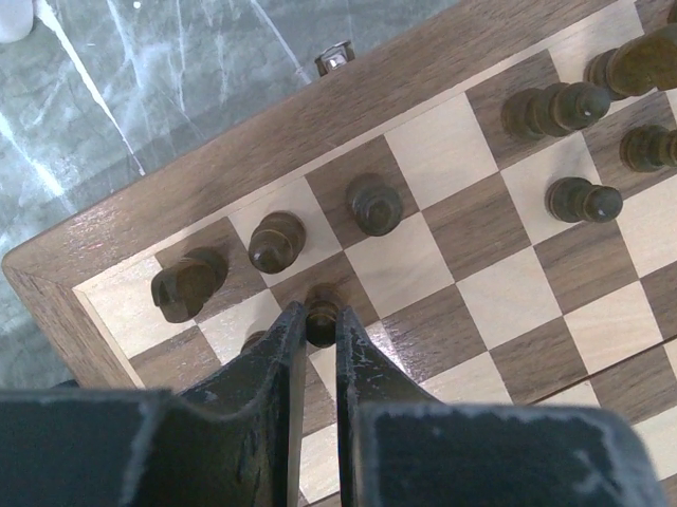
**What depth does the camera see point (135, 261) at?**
Somewhere near 165 millimetres.

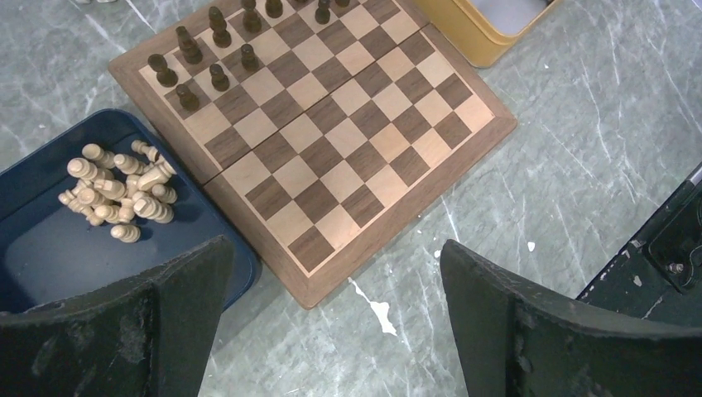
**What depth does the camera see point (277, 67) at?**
Somewhere near 343 millimetres.

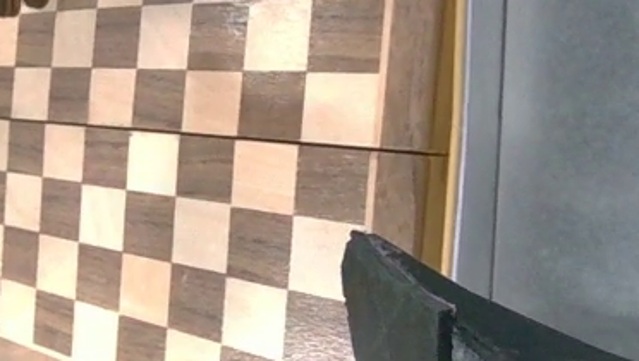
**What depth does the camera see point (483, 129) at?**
Somewhere near 267 millimetres.

